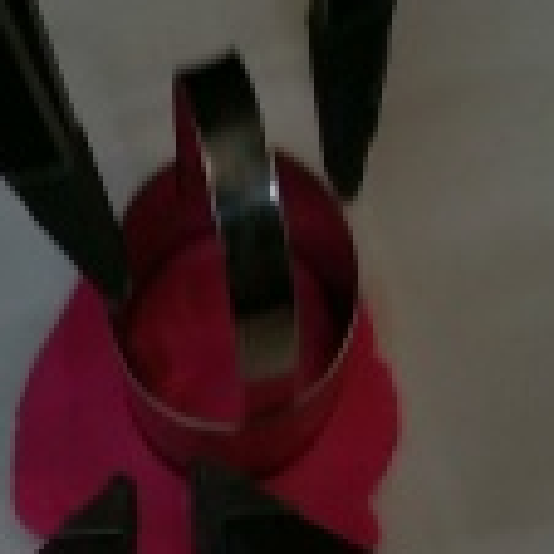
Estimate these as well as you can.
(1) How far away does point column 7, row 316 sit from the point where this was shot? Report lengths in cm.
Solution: That's 19.1 cm.
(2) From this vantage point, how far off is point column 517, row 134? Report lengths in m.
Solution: Looks like 0.211 m.
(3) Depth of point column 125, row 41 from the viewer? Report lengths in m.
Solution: I'd say 0.230 m.
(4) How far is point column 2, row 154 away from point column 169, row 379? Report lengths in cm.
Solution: That's roughly 5.7 cm.
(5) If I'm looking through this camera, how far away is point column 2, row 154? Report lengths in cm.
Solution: Looks like 11.7 cm.
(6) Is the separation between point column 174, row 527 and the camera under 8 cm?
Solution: nope
